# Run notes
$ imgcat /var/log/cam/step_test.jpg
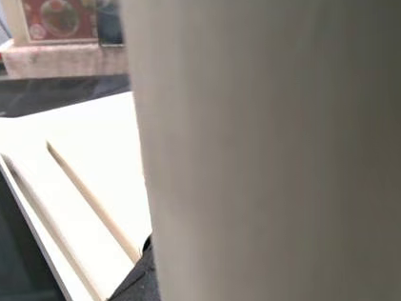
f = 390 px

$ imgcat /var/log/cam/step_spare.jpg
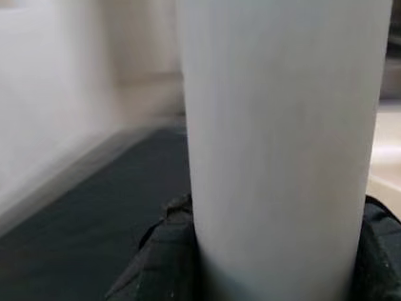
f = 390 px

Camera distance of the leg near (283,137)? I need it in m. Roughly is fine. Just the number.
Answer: 0.06
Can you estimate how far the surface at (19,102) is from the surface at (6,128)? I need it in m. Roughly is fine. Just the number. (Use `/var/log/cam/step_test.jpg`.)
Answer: 0.22
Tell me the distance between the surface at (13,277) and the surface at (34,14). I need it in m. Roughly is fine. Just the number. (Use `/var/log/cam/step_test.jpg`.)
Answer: 0.86
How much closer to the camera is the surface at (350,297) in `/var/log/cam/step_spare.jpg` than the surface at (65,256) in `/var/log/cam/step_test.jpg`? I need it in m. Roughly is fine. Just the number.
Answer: 0.20
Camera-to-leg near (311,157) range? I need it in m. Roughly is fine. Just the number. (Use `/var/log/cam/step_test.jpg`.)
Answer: 0.05
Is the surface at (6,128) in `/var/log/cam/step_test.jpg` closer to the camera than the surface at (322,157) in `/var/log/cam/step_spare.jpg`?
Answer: no
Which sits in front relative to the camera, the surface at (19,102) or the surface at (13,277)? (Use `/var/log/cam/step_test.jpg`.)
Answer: surface at (13,277)
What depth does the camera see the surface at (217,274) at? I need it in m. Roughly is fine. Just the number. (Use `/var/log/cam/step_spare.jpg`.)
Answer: 0.07
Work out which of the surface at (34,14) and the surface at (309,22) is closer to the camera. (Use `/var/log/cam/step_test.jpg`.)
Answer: surface at (309,22)
